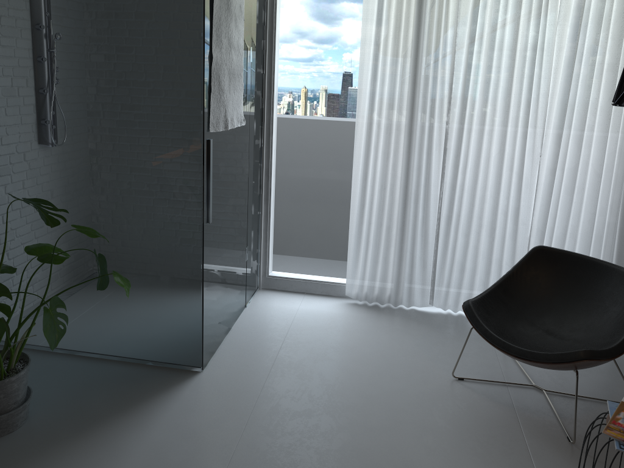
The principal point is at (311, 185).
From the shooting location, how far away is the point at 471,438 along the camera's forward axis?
2.50 m

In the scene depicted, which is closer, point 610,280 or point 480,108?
point 610,280

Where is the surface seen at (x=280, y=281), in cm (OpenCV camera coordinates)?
(-24, 72, 407)

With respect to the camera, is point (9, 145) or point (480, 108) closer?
point (9, 145)

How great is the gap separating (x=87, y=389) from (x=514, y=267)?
2.44 m

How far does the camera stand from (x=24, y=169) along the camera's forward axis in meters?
2.89

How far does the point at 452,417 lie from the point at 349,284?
1402mm

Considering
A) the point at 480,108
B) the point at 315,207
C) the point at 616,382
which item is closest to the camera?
the point at 616,382

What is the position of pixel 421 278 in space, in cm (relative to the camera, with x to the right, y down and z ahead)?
(78, 65, 379)

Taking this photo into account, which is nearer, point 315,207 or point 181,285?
point 181,285

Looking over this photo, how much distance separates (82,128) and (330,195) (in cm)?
179

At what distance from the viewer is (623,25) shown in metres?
3.25

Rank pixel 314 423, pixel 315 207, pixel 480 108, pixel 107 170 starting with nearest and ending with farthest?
1. pixel 314 423
2. pixel 107 170
3. pixel 480 108
4. pixel 315 207

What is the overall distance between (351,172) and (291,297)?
102 cm

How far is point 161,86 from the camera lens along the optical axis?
105 inches

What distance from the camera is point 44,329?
85.0 inches

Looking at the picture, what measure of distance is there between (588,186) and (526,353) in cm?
150

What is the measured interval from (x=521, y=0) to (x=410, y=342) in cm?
223

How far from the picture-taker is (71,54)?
2.72 meters

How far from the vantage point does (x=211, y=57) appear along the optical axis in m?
2.69

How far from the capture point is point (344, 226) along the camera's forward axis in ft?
13.0

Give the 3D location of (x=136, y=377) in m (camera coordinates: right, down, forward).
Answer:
(-0.94, 1.02, 2.87)

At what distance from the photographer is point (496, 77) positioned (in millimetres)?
3463
